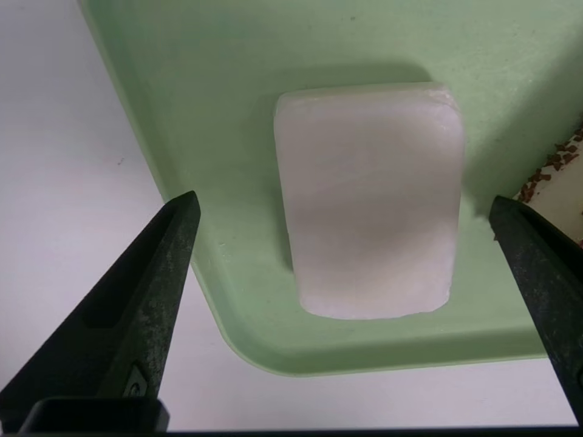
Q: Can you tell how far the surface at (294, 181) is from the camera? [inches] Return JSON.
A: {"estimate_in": 5.0}
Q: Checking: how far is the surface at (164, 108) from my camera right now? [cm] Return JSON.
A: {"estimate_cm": 14.9}
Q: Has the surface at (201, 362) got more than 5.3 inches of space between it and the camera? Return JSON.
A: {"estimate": true}
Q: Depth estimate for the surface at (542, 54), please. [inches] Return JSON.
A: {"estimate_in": 4.8}
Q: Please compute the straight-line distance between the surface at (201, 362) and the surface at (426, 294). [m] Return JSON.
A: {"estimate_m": 0.132}
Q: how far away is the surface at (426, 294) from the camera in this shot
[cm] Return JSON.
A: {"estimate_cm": 14.1}
